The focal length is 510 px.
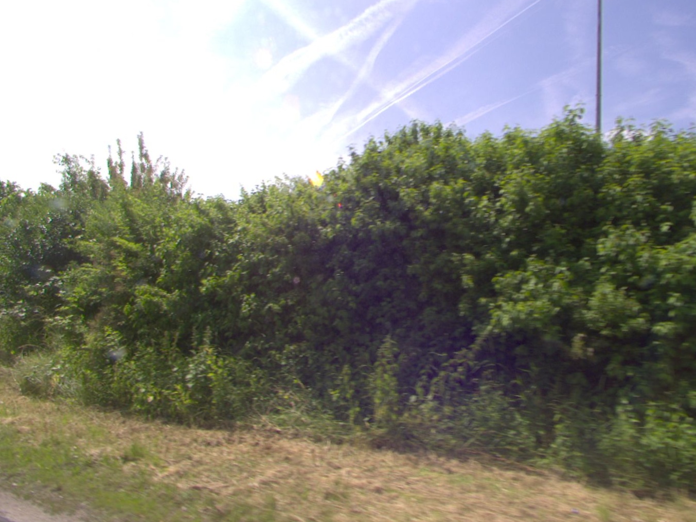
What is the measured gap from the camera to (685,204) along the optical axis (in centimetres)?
544

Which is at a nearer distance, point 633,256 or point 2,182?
point 633,256

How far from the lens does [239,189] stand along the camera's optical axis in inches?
381

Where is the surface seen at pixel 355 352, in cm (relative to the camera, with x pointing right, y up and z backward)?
(11, -115, -658)

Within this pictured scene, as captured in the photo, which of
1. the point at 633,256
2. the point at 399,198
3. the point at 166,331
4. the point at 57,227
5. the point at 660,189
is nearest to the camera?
the point at 633,256

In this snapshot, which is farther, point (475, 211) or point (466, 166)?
point (466, 166)

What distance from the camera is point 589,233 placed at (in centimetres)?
583

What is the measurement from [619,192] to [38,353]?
35.4 feet

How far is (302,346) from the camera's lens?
6503 mm

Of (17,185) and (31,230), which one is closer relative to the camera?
(31,230)

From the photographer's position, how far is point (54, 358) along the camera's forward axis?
367 inches

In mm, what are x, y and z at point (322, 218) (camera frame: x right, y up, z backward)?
(-347, 567, -7172)

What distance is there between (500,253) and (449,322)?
3.31 ft

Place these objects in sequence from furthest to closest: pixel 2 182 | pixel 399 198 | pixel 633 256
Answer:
pixel 2 182 > pixel 399 198 > pixel 633 256

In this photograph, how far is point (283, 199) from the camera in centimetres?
828

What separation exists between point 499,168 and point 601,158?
128 centimetres

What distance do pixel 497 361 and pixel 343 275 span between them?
2.34 m

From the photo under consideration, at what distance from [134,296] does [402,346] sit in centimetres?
507

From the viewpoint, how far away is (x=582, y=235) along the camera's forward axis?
590 cm

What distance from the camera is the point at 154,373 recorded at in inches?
290

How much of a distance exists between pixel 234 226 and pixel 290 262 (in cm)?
213

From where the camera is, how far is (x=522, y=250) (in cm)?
610

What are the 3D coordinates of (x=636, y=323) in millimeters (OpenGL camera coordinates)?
(2685, -554, -4557)
